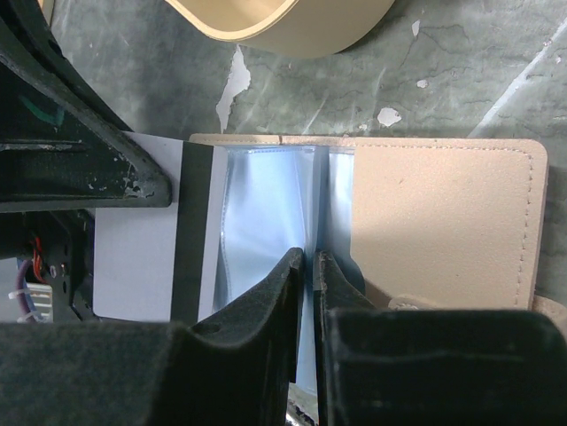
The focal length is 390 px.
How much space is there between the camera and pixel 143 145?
164mm

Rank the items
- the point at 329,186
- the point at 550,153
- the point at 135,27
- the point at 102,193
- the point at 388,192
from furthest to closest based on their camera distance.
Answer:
the point at 135,27 → the point at 102,193 → the point at 329,186 → the point at 388,192 → the point at 550,153

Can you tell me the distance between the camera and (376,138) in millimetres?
123

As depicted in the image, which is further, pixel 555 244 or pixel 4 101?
pixel 4 101

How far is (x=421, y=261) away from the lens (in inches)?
4.44

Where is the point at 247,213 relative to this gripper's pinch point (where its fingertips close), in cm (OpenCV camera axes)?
(-2.6, -1.8, 1.9)

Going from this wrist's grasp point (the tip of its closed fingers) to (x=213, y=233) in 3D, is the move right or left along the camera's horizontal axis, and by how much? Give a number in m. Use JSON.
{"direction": "left", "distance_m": 0.040}

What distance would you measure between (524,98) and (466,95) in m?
0.016

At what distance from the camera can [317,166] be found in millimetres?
141

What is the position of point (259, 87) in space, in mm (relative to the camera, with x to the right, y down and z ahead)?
(-10, -55, 169)

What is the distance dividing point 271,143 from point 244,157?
0.044 feet

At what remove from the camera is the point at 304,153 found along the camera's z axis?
0.147m

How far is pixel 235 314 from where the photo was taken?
3.36 inches

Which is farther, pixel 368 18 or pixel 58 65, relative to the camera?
pixel 58 65

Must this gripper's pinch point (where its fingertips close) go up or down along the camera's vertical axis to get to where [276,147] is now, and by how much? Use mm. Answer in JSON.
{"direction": "up", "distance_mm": 45}

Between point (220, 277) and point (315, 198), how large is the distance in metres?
0.064

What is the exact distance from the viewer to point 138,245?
0.173 metres

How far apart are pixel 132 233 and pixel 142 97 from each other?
102mm

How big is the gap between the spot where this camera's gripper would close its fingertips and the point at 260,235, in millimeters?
26

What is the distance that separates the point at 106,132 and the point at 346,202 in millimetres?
97

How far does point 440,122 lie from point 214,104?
0.375 ft

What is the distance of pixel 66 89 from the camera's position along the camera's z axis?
0.515 ft

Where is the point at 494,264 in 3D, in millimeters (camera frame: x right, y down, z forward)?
(56, 14, 97)

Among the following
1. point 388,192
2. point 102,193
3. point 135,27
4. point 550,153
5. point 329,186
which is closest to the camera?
point 550,153

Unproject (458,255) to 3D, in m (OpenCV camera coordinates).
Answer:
(0.049, 0.012, 0.104)

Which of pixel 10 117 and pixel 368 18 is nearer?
pixel 368 18

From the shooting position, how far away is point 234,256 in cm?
17.4
